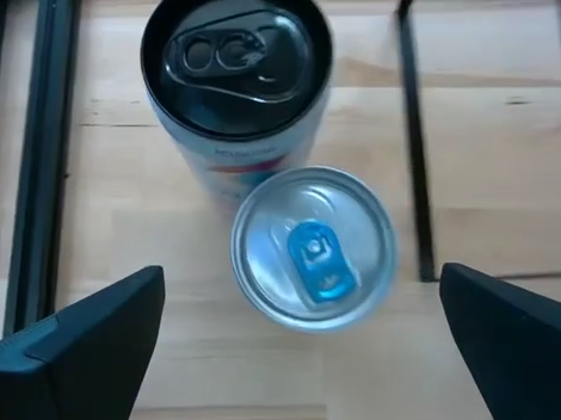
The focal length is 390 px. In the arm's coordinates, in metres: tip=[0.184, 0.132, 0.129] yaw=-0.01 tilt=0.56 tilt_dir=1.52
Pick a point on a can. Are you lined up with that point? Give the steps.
Can: pixel (313, 246)
Going straight down, the gripper lands at: (298, 286)
Gap right in the image ≈ 0.005 m
Gap up in the image ≈ 0.012 m
Image right, in the arm's axes = (cos(yaw), sin(yaw)) = (cos(-0.01), sin(-0.01)) = (1.000, -0.010)
Image up, in the arm's axes = (-sin(yaw), cos(yaw)) = (0.010, 1.000)
Move = gap right × image right + gap up × image up = 0.005 × (1.000, -0.010) + 0.012 × (0.010, 1.000) = (0.005, 0.012) m
New position = tip + move = (0.184, 0.132) + (0.005, 0.012) = (0.189, 0.144) m
Length of the move = √(0.005² + 0.012²) = 0.013 m
Lined up (within 0.02 m)? 0.013 < 0.02, so yes
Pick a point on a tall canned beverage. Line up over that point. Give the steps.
Tall canned beverage: pixel (238, 53)
Going straight down, the gripper lands at: (298, 286)
Gap right in the image ≈ -0.018 m
Gap up in the image ≈ 0.063 m
Image right, in the arm's axes = (cos(yaw), sin(yaw)) = (cos(-0.01), sin(-0.01)) = (1.000, -0.010)
Image up, in the arm's axes = (-sin(yaw), cos(yaw)) = (0.010, 1.000)
Move = gap right × image right + gap up × image up = -0.018 × (1.000, -0.010) + 0.063 × (0.010, 1.000) = (-0.017, 0.063) m
New position = tip + move = (0.184, 0.132) + (-0.017, 0.063) = (0.167, 0.195) m
Length of the move = √((-0.017)² + 0.063²) = 0.065 m
Lined up to begin with (within 0.02 m)? 0.065 ≥ 0.02, so no
